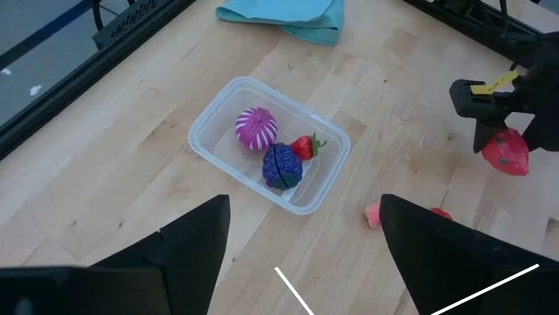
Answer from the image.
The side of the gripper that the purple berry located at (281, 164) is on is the left.
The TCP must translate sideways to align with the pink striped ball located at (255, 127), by 0.04 metres to the left.
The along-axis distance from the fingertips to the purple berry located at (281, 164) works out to 0.22 metres.
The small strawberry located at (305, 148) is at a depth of 0.36 metres.
